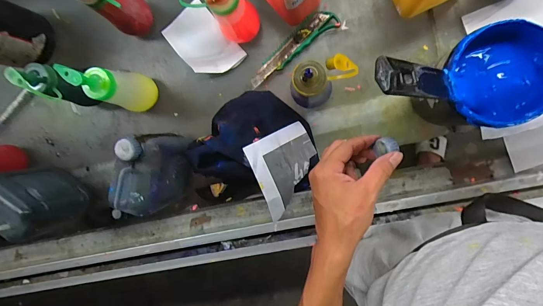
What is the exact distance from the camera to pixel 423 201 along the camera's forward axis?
0.464 metres

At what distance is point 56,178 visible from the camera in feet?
1.726

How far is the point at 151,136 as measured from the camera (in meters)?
0.429

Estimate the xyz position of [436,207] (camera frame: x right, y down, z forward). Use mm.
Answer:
(262, 86, 482)

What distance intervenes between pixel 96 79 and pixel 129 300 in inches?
52.21

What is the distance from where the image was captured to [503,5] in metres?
0.442

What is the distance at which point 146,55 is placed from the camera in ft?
1.746

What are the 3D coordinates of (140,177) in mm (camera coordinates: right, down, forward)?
(-171, 32, 397)

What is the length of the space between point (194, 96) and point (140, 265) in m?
0.320

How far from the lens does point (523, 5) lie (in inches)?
17.45

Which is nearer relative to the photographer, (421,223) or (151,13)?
(421,223)

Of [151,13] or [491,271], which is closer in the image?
[491,271]

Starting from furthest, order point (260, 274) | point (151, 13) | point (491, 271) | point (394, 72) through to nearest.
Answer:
point (260, 274), point (151, 13), point (491, 271), point (394, 72)

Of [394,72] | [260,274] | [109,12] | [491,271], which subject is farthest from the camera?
[260,274]

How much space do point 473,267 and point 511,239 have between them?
50 millimetres

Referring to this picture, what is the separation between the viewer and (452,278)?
29.8cm

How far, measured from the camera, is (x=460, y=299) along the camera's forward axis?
275 millimetres

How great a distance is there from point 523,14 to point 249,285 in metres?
1.329

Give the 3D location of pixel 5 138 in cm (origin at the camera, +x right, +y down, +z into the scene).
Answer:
(-48.9, -2.7, 55.8)

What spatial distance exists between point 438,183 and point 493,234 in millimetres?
182

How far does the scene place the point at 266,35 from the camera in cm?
50.6

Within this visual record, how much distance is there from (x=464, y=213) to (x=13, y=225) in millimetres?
611

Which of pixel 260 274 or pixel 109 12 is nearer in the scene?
pixel 109 12
